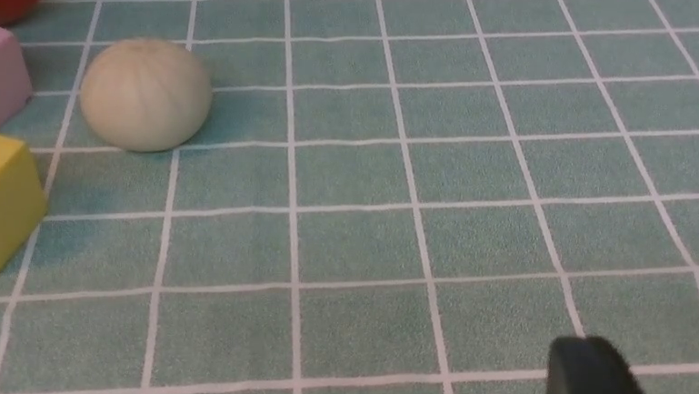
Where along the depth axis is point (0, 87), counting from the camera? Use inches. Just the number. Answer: 13.7
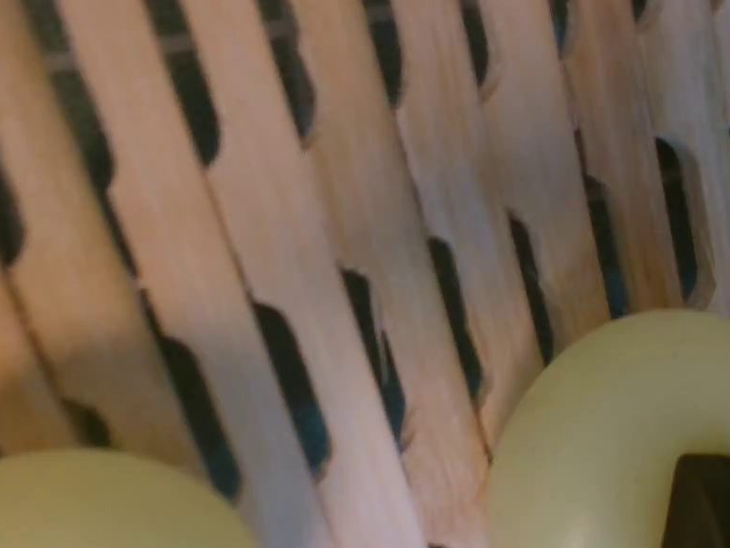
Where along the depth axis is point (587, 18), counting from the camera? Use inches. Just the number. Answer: 5.3
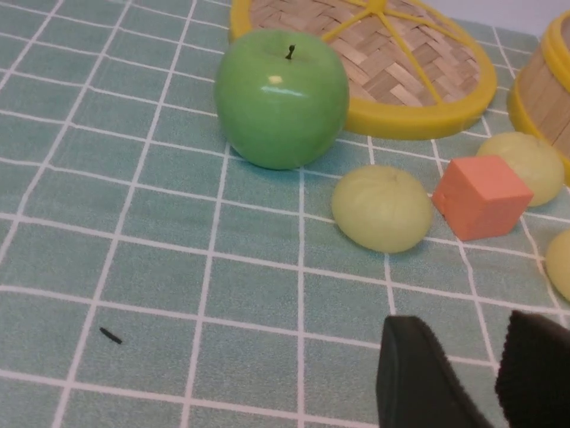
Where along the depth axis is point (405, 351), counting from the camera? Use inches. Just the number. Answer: 4.0
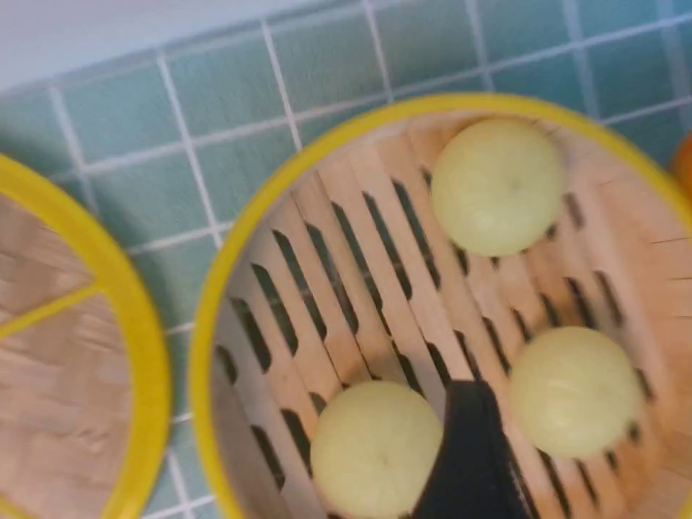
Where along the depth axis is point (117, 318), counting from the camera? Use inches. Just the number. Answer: 11.6
